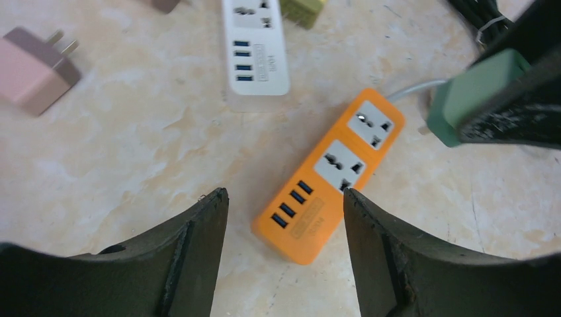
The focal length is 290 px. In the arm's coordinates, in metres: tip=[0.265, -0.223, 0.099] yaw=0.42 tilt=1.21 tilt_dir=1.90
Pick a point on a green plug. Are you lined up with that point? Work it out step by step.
Green plug: pixel (470, 96)
Spot straight below the gripper: (266, 210)
Offset right in the picture ~ 0.091 m
Offset up in the picture ~ 0.050 m
Picture right, in the arm's axes = (cos(yaw), sin(yaw)) = (cos(0.42), sin(0.42)) = (0.913, 0.408)
Picture up, in the arm's axes = (-sin(yaw), cos(yaw)) = (-0.408, 0.913)
Move = offset right * picture right + offset up * picture up = 0.091 * (0.913, 0.408) + 0.050 * (-0.408, 0.913) = (0.063, 0.083) m
New position = tip + move = (0.265, -0.223) + (0.063, 0.083) = (0.328, -0.140) m
Length of the move = sqrt(0.063**2 + 0.083**2) = 0.104 m
Lined up (within 0.02 m)? 0.104 >= 0.02, so no
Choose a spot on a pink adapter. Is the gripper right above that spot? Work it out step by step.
Pink adapter: pixel (34, 69)
Spot straight below the gripper: (266, 210)
Offset right in the picture ~ -0.159 m
Offset up in the picture ~ 0.085 m
Picture right, in the arm's axes = (cos(yaw), sin(yaw)) = (cos(0.42), sin(0.42)) = (0.913, 0.408)
Picture up, in the arm's axes = (-sin(yaw), cos(yaw)) = (-0.408, 0.913)
Move = offset right * picture right + offset up * picture up = -0.159 * (0.913, 0.408) + 0.085 * (-0.408, 0.913) = (-0.180, 0.013) m
New position = tip + move = (0.265, -0.223) + (-0.180, 0.013) = (0.085, -0.210) m
Length of the move = sqrt((-0.180)**2 + 0.013**2) = 0.180 m
Lined up (within 0.02 m)? 0.180 >= 0.02, so no
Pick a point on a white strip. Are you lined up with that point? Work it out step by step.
White strip: pixel (255, 49)
Spot straight below the gripper: (266, 210)
Offset right in the picture ~ -0.014 m
Offset up in the picture ~ 0.127 m
Picture right, in the arm's axes = (cos(yaw), sin(yaw)) = (cos(0.42), sin(0.42)) = (0.913, 0.408)
Picture up, in the arm's axes = (-sin(yaw), cos(yaw)) = (-0.408, 0.913)
Move = offset right * picture right + offset up * picture up = -0.014 * (0.913, 0.408) + 0.127 * (-0.408, 0.913) = (-0.065, 0.110) m
New position = tip + move = (0.265, -0.223) + (-0.065, 0.110) = (0.200, -0.113) m
Length of the move = sqrt((-0.065)**2 + 0.110**2) = 0.128 m
Lined up (within 0.02 m)? 0.128 >= 0.02, so no
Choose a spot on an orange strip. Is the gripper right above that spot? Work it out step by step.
Orange strip: pixel (331, 174)
Spot straight below the gripper: (266, 210)
Offset right in the picture ~ 0.049 m
Offset up in the picture ~ 0.029 m
Picture right, in the arm's axes = (cos(yaw), sin(yaw)) = (cos(0.42), sin(0.42)) = (0.913, 0.408)
Picture up, in the arm's axes = (-sin(yaw), cos(yaw)) = (-0.408, 0.913)
Move = offset right * picture right + offset up * picture up = 0.049 * (0.913, 0.408) + 0.029 * (-0.408, 0.913) = (0.033, 0.046) m
New position = tip + move = (0.265, -0.223) + (0.033, 0.046) = (0.298, -0.177) m
Length of the move = sqrt(0.033**2 + 0.046**2) = 0.057 m
Lined up (within 0.02 m)? 0.057 >= 0.02, so no
